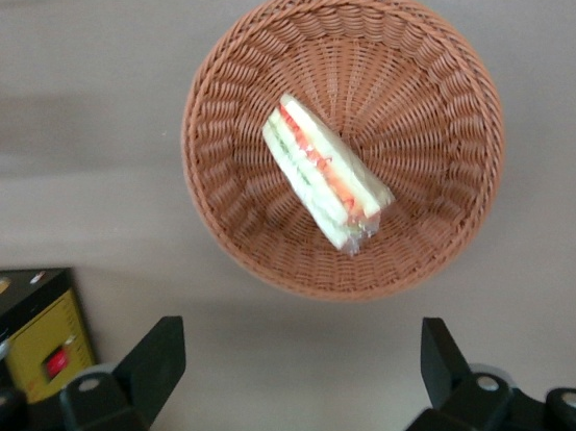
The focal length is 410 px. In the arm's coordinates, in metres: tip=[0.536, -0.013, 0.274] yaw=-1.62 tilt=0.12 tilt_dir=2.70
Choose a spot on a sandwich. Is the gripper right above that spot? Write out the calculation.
Sandwich: at (325, 174)
Where the gripper would land: (328, 206)
Offset right in the picture ≈ -0.003 m
Offset up in the picture ≈ 0.022 m
Picture right, in the arm's axes = (cos(yaw), sin(yaw)) = (cos(-1.62), sin(-1.62)) = (-0.049, -0.999)
Picture up, in the arm's axes = (-sin(yaw), cos(yaw)) = (0.999, -0.049)
Move = offset right * picture right + offset up * picture up = -0.003 * (-0.049, -0.999) + 0.022 * (0.999, -0.049) = (0.022, 0.002) m
New position = tip + move = (0.536, -0.013) + (0.022, 0.002) = (0.558, -0.011) m
Distance to move = sqrt(0.022^2 + 0.002^2) = 0.022 m
Lined up (within 0.02 m)? 0.022 >= 0.02, so no
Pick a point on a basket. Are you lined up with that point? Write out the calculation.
Basket: at (437, 95)
Where the gripper would land: (328, 206)
Offset right in the picture ≈ 0.100 m
Offset up in the picture ≈ 0.079 m
Picture right, in the arm's axes = (cos(yaw), sin(yaw)) = (cos(-1.62), sin(-1.62)) = (-0.049, -0.999)
Picture up, in the arm's axes = (-sin(yaw), cos(yaw)) = (0.999, -0.049)
Move = offset right * picture right + offset up * picture up = 0.100 * (-0.049, -0.999) + 0.079 * (0.999, -0.049) = (0.074, -0.104) m
New position = tip + move = (0.536, -0.013) + (0.074, -0.104) = (0.610, -0.117) m
Distance to move = sqrt(0.074^2 + (-0.104)^2) = 0.128 m
Lined up (within 0.02 m)? 0.128 >= 0.02, so no
